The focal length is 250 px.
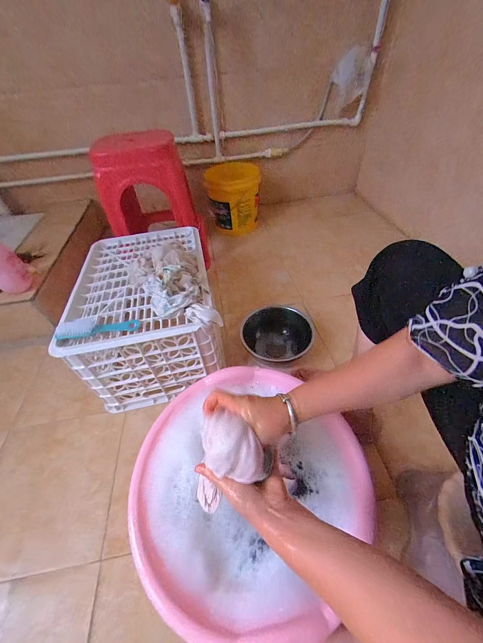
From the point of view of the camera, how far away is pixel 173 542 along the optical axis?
0.370 meters

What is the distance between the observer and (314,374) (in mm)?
682

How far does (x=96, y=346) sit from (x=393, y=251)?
572 mm

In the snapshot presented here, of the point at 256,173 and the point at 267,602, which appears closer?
the point at 267,602

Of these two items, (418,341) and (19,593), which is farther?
(19,593)

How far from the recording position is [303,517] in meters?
0.283

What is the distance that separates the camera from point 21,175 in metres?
1.205

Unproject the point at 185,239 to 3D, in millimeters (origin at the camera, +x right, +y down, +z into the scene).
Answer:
(-185, -272, 814)

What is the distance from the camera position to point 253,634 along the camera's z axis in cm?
30.0

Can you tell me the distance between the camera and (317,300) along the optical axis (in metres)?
0.946

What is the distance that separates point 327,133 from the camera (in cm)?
135.1

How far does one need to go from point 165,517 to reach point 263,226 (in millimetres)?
1360

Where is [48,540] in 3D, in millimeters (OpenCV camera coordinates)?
(-389, 441, 495)

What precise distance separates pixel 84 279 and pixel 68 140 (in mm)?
991

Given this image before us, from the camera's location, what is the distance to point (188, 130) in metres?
1.244

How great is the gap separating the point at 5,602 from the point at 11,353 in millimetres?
662

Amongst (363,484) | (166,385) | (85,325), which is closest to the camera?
(363,484)

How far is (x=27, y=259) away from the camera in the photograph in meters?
0.940

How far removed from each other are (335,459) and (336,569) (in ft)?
0.789

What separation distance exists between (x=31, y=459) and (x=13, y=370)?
33.7 centimetres

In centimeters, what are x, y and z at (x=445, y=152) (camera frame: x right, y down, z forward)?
(70.4, -58.6, 85.0)

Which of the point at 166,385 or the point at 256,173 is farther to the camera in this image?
the point at 256,173

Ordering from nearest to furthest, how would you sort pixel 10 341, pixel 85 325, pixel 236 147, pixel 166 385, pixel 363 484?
pixel 363 484, pixel 85 325, pixel 166 385, pixel 10 341, pixel 236 147
